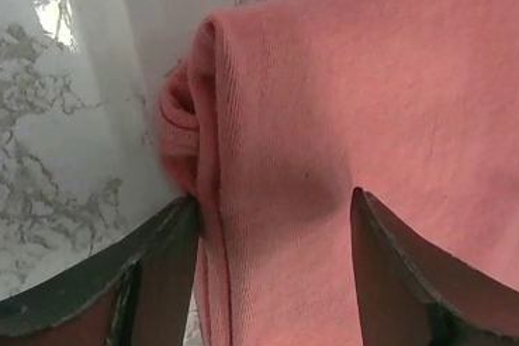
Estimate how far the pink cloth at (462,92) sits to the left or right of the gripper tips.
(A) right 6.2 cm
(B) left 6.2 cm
(A) right 6.2 cm
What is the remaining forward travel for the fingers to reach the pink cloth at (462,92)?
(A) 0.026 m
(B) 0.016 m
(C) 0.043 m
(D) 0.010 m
(C) 0.043 m
